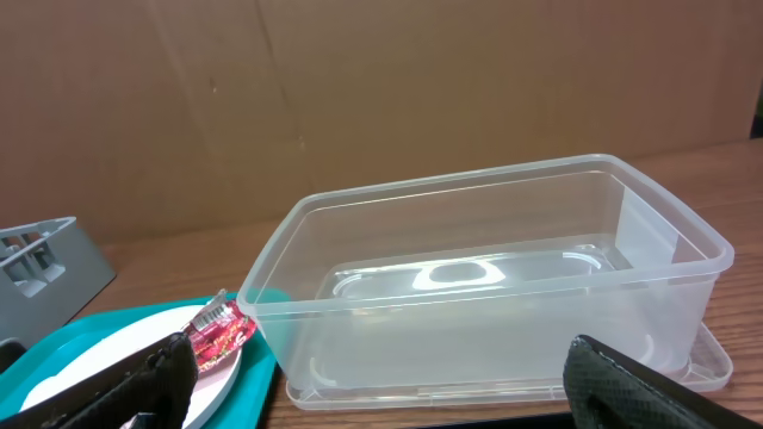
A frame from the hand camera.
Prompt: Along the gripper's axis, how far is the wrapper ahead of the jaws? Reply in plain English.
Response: Looks like 8.0 in.

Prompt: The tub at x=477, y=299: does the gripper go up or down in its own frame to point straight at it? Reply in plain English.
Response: Shift down.

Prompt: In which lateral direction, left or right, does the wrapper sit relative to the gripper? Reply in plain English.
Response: Left, no doubt.

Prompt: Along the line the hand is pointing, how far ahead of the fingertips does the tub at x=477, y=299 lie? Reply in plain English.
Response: Looks like 5.0 in.

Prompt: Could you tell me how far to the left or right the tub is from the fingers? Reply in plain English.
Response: That's 2.4 in right.

